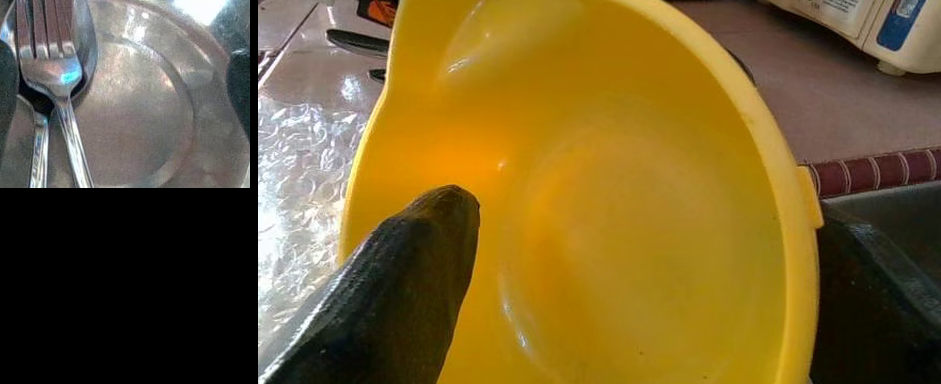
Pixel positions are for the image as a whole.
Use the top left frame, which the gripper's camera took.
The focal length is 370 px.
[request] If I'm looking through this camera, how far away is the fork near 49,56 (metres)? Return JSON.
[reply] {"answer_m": 0.145}
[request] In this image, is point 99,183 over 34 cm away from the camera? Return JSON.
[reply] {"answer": false}
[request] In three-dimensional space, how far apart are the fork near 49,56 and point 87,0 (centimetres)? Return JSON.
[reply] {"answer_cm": 4.1}
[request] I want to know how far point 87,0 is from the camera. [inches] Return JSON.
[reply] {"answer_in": 6.7}
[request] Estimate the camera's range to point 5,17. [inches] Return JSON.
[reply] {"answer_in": 6.0}
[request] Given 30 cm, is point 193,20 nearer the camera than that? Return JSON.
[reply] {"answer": true}
